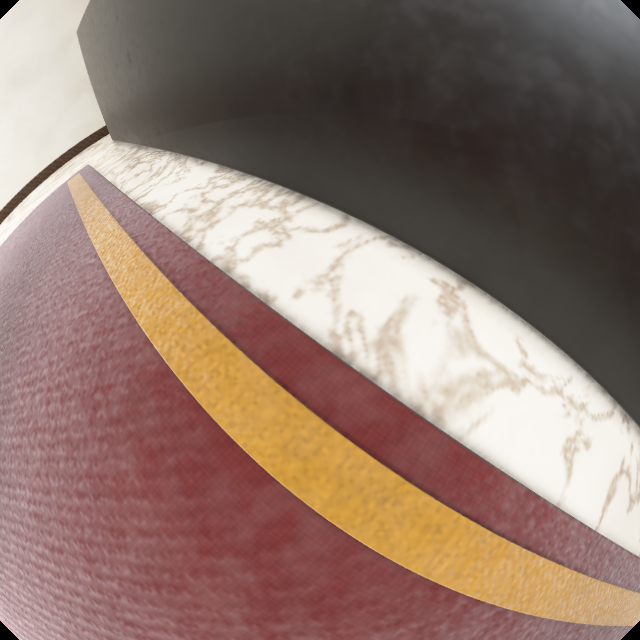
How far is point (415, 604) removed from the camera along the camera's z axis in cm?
14.8

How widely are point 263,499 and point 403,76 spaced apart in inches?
19.43

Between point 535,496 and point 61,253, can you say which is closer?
point 535,496

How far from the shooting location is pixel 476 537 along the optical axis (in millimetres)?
180

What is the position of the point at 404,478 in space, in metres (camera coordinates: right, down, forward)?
(0.087, 0.164, 0.230)

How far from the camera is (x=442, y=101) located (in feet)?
0.673

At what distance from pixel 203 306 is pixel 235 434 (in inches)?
7.11

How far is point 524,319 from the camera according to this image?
1.094ft

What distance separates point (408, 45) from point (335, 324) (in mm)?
368

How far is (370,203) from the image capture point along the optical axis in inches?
15.68

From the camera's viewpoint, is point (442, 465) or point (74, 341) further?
point (74, 341)

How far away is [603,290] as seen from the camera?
0.198 meters

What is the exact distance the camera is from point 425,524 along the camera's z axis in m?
0.197

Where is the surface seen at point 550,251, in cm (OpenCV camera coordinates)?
(29.1, -8.7, 23.7)

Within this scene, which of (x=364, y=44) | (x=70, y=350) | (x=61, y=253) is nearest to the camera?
(x=364, y=44)

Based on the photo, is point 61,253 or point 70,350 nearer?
point 70,350

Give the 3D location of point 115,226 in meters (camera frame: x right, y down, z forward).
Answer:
(-0.474, -0.217, 0.458)

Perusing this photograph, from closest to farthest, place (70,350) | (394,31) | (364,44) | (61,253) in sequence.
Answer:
(394,31)
(364,44)
(70,350)
(61,253)

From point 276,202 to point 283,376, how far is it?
14.24 inches

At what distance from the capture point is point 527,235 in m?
0.250

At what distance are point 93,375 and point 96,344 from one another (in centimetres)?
5.3

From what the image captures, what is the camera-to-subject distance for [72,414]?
0.822 feet

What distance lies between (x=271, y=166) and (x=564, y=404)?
684 mm
